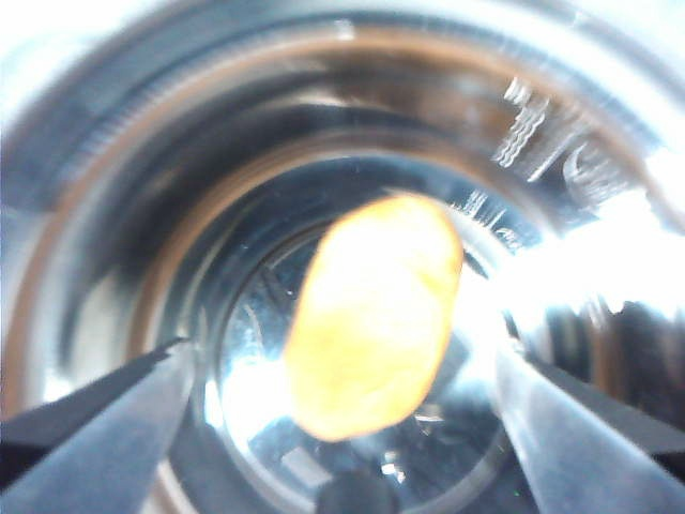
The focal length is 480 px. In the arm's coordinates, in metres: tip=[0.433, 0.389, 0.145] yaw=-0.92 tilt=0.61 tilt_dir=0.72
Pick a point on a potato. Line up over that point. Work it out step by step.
Potato: at (371, 318)
Spot straight below the gripper: (352, 351)
Error right in the picture ≈ 0.006 m
Error up in the picture ≈ 0.009 m
Picture right, in the arm's axes = (cos(yaw), sin(yaw)) = (cos(-0.92), sin(-0.92)) = (0.606, -0.796)
Picture up, in the arm's axes = (-sin(yaw), cos(yaw)) = (0.796, 0.606)
Move = error right × picture right + error up × picture up = 0.006 × (0.606, -0.796) + 0.009 × (0.796, 0.606) = (0.011, 0.001) m
Target = tip + move = (0.433, 0.389) + (0.011, 0.001) = (0.444, 0.390) m
Length of the move = √(0.011² + 0.001²) = 0.011 m
Lined up to begin with (within 0.02 m)? 0.011 < 0.02, so yes
